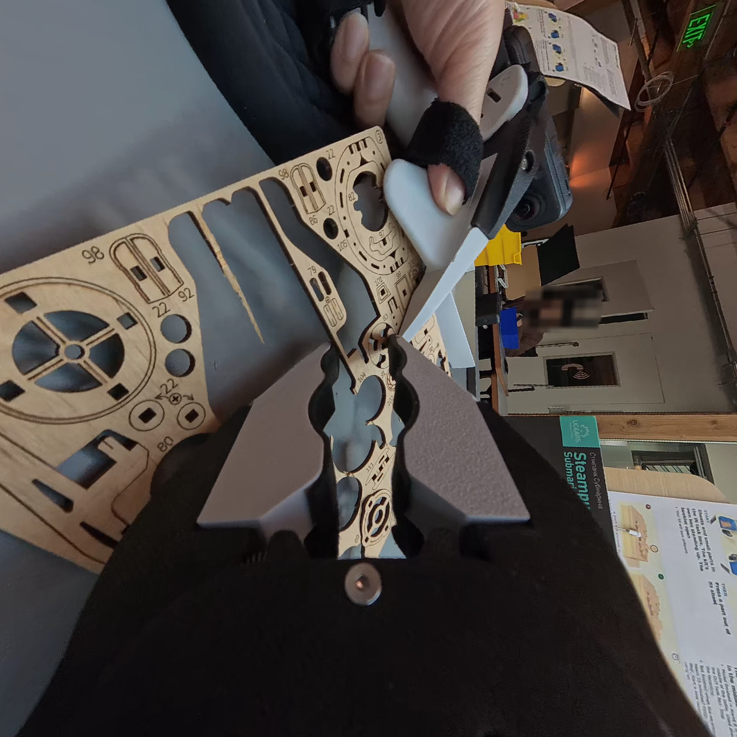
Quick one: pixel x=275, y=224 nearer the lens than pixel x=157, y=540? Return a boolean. False
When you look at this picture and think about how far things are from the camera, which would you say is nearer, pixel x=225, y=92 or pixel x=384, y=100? Pixel x=225, y=92
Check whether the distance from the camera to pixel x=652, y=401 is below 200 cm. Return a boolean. False
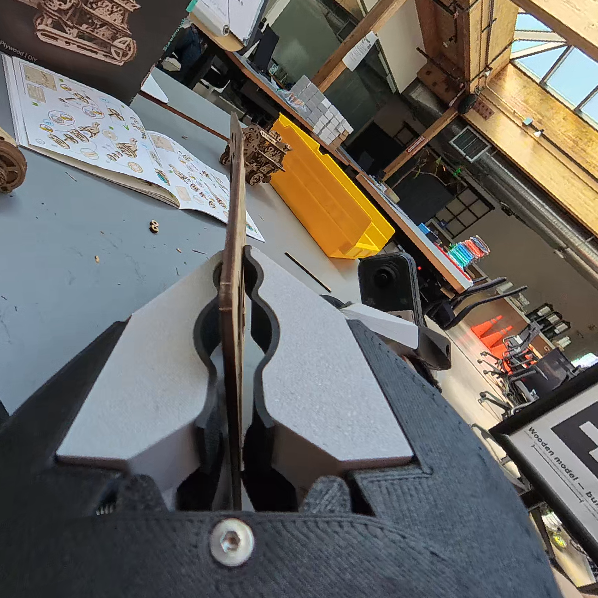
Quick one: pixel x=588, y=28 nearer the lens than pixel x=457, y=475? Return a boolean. False
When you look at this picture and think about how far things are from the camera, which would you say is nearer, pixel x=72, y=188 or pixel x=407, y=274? Pixel x=72, y=188
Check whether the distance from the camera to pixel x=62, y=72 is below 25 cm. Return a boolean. False
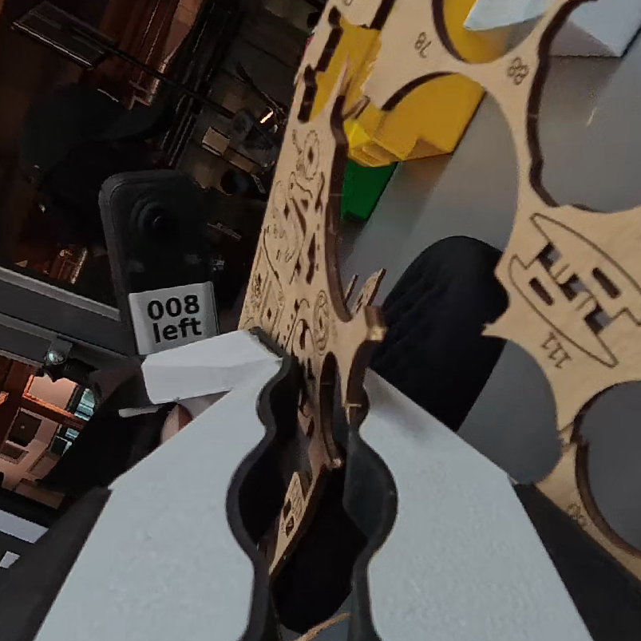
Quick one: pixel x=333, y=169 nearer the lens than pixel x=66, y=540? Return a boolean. False
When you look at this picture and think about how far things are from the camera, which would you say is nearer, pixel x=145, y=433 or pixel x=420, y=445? Pixel x=420, y=445
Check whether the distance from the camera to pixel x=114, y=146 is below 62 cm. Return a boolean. False
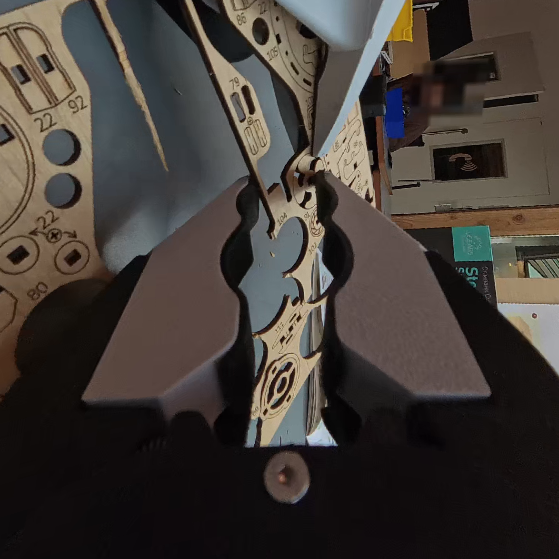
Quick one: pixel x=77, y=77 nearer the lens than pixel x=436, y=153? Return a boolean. True
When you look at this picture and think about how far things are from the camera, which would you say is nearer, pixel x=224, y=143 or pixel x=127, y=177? Pixel x=127, y=177
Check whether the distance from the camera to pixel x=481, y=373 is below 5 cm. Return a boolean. False
